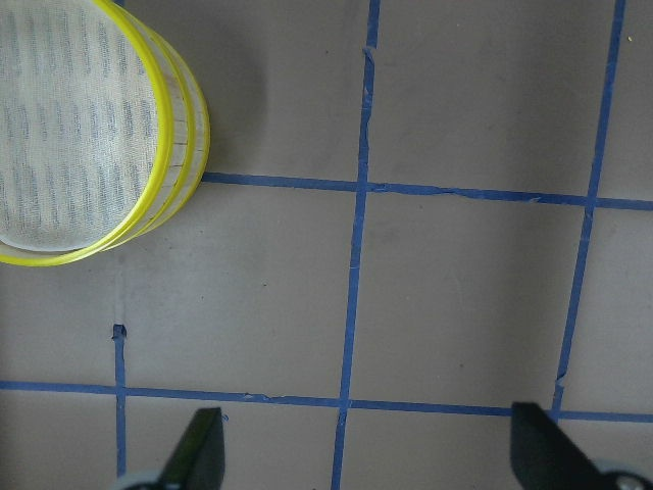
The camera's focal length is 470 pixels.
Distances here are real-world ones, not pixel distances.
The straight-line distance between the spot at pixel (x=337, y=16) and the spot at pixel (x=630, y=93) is 0.299 metres.
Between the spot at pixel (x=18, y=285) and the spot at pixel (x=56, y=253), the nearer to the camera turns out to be the spot at pixel (x=56, y=253).
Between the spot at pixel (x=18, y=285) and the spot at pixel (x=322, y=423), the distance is 0.356 metres.
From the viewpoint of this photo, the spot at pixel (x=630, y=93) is 0.466 metres away.
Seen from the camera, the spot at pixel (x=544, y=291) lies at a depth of 0.501 metres.
